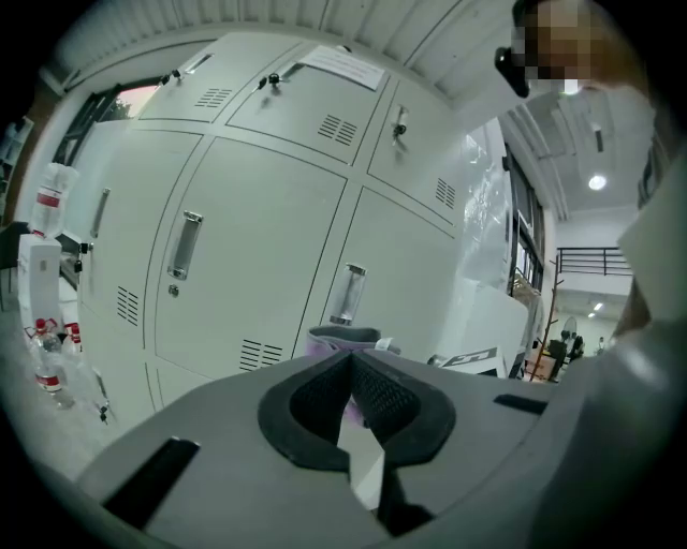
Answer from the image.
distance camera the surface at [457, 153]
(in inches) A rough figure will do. 14 inches
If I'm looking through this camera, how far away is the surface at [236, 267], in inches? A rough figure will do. 9 inches
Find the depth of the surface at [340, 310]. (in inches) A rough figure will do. 11 inches
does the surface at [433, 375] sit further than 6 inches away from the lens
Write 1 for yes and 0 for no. 0
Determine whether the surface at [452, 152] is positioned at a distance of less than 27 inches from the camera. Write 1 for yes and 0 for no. 1
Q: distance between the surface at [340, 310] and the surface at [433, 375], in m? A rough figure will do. 0.21 meters
